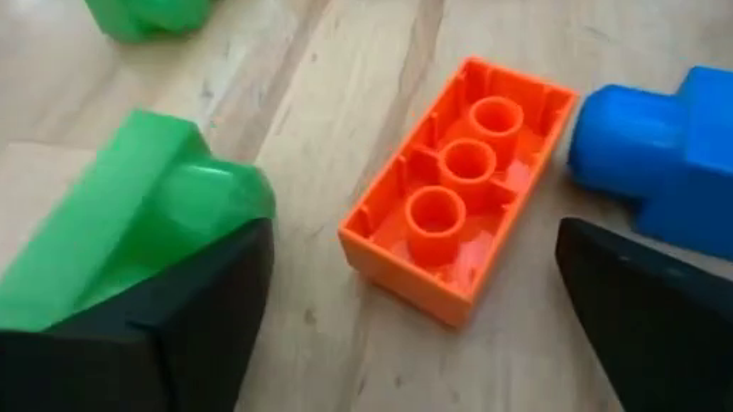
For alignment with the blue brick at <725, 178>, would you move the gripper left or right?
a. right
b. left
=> a. right
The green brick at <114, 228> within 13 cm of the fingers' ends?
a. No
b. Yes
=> b. Yes
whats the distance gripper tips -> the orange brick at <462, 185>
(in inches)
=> 0.7 in
